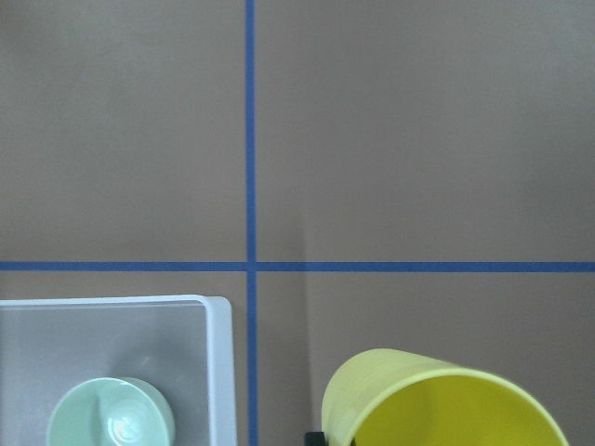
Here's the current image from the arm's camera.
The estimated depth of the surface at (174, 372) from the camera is 43.0 cm.
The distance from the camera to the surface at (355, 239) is 43.7 cm.
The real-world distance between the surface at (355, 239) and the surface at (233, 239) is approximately 12.4 cm.
